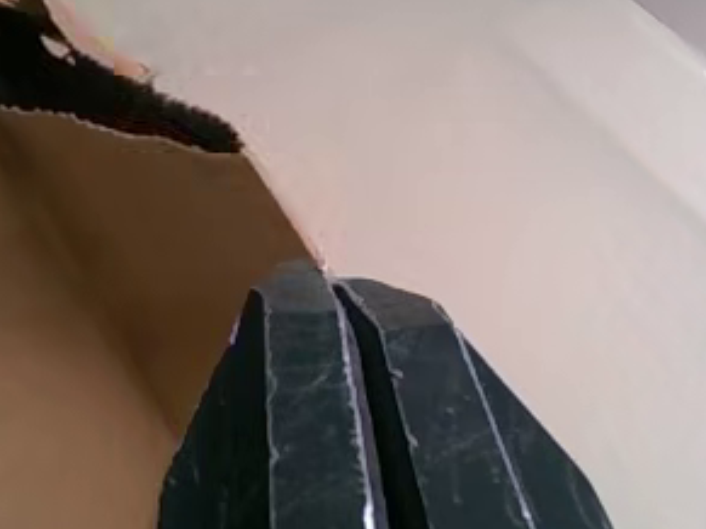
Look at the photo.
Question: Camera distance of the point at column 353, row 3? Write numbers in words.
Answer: Thirty-four centimetres.

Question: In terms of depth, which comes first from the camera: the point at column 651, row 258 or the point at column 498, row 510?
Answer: The point at column 498, row 510.

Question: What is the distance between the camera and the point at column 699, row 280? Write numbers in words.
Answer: Twenty-six centimetres.

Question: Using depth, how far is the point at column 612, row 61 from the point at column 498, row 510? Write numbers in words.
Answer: Twenty-seven centimetres.

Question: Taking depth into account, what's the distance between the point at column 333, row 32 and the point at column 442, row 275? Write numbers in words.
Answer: Eleven centimetres.

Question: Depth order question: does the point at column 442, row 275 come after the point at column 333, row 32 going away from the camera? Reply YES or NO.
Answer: NO.

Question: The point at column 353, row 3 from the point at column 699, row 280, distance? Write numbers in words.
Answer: Fifteen centimetres.

